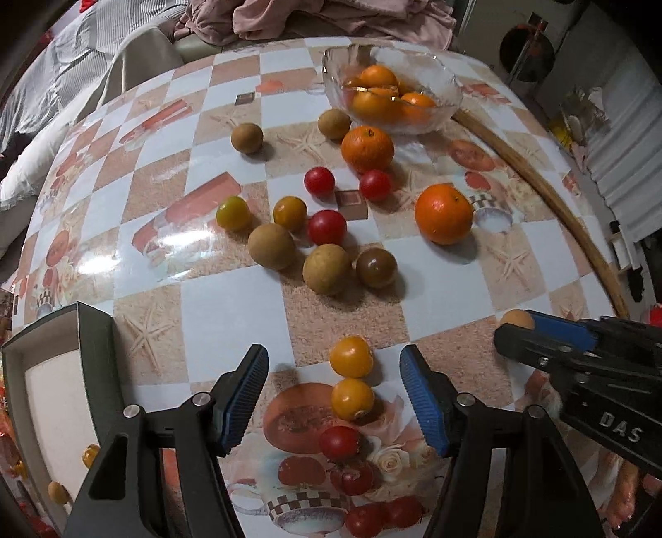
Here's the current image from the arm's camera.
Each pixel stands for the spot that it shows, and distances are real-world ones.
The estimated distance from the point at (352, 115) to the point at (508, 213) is 15.2 cm.
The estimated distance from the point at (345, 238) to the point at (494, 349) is 12.2 cm.
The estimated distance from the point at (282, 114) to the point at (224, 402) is 22.7 cm.
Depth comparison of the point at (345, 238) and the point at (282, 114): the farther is the point at (282, 114).
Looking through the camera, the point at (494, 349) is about 13.9 cm away.
